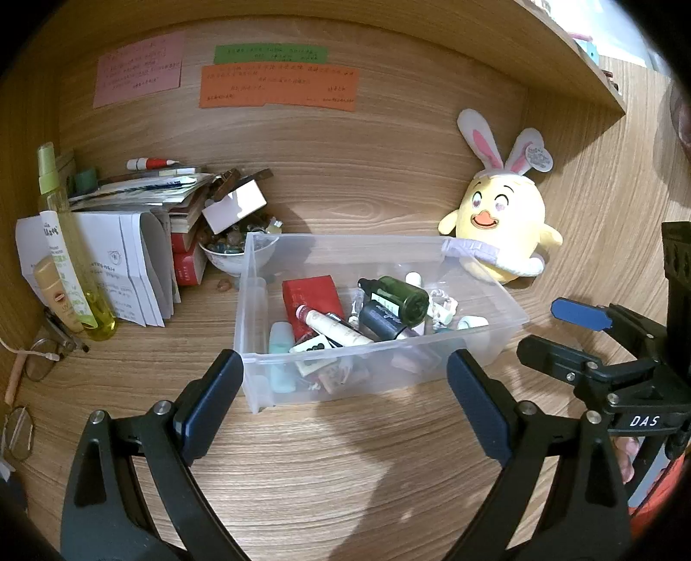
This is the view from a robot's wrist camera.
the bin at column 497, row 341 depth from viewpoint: 224 mm
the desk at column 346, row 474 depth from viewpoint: 157 mm
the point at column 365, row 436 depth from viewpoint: 186 mm
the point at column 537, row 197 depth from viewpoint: 304 mm
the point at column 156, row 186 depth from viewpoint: 208 mm
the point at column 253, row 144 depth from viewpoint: 304 mm
